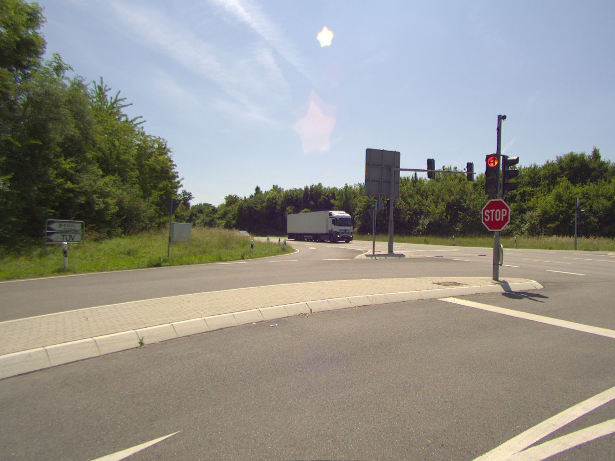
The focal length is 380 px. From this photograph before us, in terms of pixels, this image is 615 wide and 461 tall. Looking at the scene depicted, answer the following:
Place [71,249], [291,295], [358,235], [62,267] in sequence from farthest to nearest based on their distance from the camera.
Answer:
[358,235]
[71,249]
[62,267]
[291,295]

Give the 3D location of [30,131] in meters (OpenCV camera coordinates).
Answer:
(-11.75, -4.05, 16.74)

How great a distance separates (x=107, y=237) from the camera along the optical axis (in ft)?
64.0

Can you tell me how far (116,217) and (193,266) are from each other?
9421 millimetres

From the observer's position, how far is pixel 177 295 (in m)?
7.92

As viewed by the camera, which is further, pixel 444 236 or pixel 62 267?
pixel 444 236

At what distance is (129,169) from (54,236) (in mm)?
8904

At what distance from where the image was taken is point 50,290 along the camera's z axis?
9305mm

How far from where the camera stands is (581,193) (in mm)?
45294

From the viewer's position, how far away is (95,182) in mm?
19637

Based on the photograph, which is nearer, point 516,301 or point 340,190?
point 516,301

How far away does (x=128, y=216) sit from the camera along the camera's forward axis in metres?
22.4

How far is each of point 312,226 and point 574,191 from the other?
1321 inches

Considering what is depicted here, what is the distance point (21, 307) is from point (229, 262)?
893 cm

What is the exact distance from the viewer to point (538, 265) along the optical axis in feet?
52.7

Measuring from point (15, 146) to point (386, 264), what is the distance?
15733 mm

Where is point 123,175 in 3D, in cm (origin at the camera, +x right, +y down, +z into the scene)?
(-1107, -317, 2346)

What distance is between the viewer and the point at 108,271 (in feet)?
43.5

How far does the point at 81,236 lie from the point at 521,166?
198 feet

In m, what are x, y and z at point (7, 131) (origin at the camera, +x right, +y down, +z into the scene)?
(-12.49, -3.99, 16.49)

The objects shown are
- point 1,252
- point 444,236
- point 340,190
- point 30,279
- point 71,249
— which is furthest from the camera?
point 340,190

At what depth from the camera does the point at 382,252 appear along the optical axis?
21747mm

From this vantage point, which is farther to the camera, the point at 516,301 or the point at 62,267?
the point at 62,267
